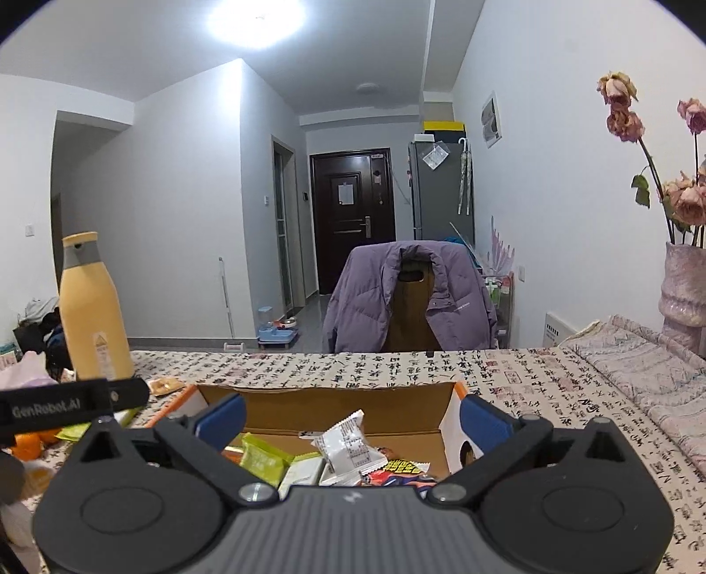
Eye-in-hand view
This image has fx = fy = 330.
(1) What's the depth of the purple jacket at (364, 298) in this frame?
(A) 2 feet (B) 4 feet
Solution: (B)
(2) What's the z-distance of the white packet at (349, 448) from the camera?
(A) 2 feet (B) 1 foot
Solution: (B)
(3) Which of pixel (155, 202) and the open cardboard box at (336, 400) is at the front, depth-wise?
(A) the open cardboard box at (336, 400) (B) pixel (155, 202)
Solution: (A)
